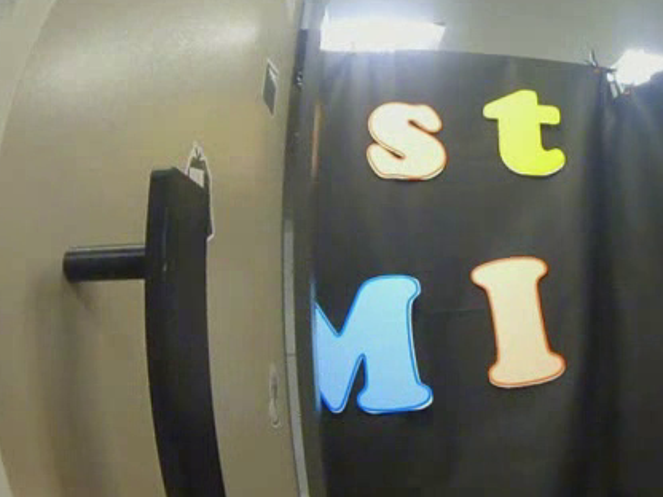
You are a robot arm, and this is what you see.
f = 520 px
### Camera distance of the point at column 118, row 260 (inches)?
5.7 in

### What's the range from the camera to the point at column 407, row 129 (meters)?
1.140 m

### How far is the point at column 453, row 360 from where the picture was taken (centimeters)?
94.6 cm

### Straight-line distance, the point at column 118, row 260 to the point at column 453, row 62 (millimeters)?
1266 mm

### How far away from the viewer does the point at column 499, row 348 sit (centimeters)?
94.8 cm

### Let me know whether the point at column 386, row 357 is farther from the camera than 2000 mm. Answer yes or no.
No

